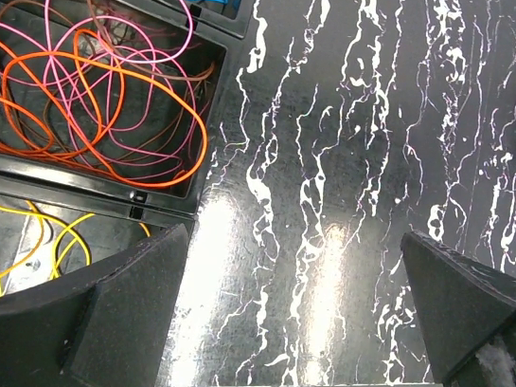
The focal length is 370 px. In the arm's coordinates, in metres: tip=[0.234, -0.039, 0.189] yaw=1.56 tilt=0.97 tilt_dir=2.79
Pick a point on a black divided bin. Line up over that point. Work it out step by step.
Black divided bin: pixel (52, 183)
Spot straight below the gripper: (205, 211)
Gap right in the image ≈ -0.097 m
Gap up in the image ≈ 0.020 m
Image right, in the arm's axes = (cos(yaw), sin(yaw)) = (cos(1.56), sin(1.56)) = (0.011, 1.000)
Image up, in the arm's axes = (-sin(yaw), cos(yaw)) = (-1.000, 0.011)
Move = gap right × image right + gap up × image up = -0.097 × (0.011, 1.000) + 0.020 × (-1.000, 0.011) = (-0.021, -0.097) m
New position = tip + move = (0.234, -0.039) + (-0.021, -0.097) = (0.213, -0.136) m
Length of the move = √((-0.021)² + (-0.097)²) = 0.099 m
Lined up before moving (within 0.02 m)? 0.099 ≥ 0.02, so no
